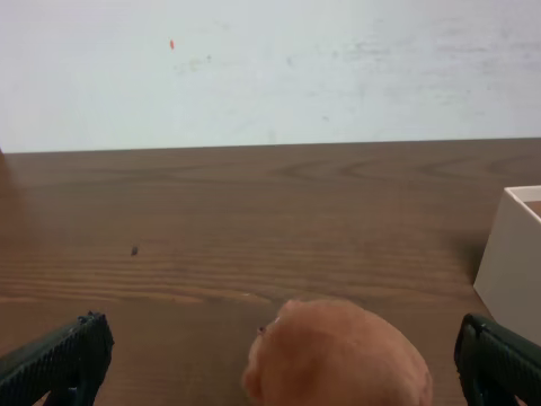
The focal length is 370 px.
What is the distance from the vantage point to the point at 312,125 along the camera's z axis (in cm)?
59.9

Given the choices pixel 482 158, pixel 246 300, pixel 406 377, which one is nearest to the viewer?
pixel 406 377

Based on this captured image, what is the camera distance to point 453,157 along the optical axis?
54.3 centimetres

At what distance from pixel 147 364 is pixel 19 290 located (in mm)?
175

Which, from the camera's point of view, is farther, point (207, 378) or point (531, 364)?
point (207, 378)

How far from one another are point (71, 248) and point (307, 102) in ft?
1.276

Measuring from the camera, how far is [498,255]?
0.282 m

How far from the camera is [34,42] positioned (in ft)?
1.848

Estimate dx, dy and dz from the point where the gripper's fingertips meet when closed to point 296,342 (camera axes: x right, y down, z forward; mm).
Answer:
(14, 43, 105)

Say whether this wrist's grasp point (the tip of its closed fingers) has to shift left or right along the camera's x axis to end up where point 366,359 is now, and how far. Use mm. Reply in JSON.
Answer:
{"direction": "right", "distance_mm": 49}

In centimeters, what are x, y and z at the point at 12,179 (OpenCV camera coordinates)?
(-40.3, -3.6, 57.6)

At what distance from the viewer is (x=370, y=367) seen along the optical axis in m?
0.186

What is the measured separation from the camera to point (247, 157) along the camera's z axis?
0.589 meters

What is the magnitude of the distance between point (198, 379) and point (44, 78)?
557 mm

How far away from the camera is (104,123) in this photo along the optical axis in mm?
623

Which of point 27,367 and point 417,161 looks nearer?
point 27,367

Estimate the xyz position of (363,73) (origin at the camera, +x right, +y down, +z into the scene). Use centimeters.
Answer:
(14.1, -19.5, 55.0)

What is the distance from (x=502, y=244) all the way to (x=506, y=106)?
38.7 centimetres

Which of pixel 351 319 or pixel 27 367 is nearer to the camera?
pixel 27 367

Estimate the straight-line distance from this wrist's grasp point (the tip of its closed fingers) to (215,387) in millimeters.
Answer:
197

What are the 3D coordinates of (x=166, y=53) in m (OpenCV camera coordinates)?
(-0.158, -0.226, 0.556)

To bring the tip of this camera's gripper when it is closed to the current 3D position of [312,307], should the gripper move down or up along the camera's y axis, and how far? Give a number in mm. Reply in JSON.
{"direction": "down", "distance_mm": 29}

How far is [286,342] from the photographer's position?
0.668ft

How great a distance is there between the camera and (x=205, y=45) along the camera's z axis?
54.6 cm

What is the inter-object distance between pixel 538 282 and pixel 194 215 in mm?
349

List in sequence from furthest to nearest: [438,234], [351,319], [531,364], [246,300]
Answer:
1. [438,234]
2. [246,300]
3. [351,319]
4. [531,364]

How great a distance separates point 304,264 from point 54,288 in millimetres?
246
